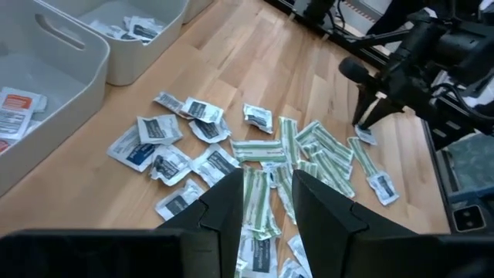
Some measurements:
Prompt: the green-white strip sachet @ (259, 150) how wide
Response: I'd put it at 32 mm.

